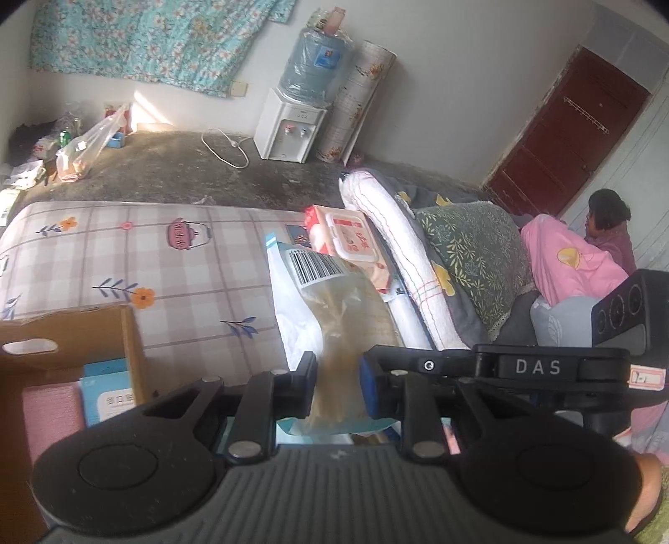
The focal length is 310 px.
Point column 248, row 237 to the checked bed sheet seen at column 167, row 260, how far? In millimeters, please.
149 mm
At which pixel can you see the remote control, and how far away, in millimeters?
No remote control in view, so I can't say.
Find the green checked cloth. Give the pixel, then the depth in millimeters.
No green checked cloth in view, so I can't say.
